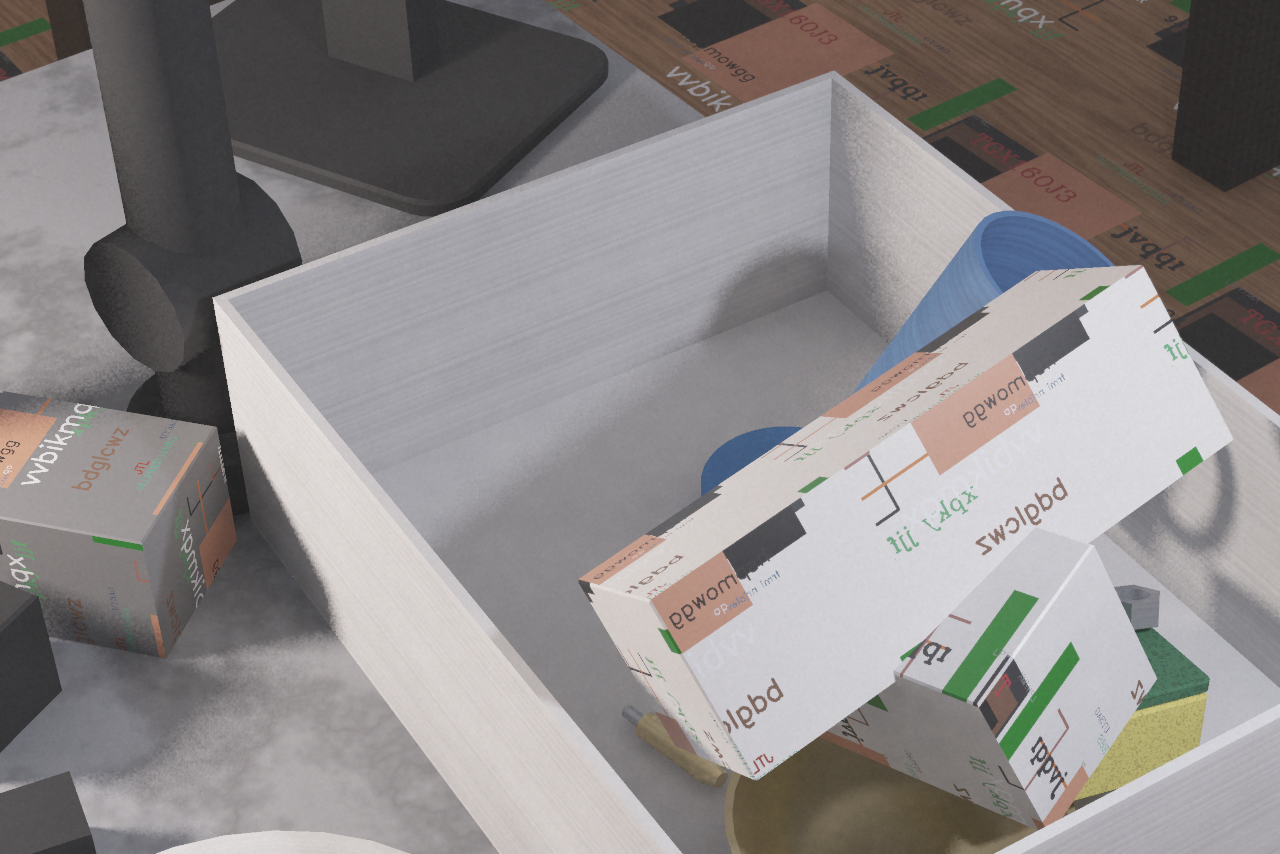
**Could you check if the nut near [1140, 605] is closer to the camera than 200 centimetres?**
Yes.

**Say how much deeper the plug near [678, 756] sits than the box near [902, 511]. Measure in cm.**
14.3 centimetres.

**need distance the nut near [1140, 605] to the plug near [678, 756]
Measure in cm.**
18.2 centimetres.

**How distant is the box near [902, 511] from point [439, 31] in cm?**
63.3 centimetres.

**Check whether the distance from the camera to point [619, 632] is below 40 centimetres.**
No.

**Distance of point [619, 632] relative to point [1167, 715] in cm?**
20.3 centimetres.

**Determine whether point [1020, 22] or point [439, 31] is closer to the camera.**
Point [439, 31].

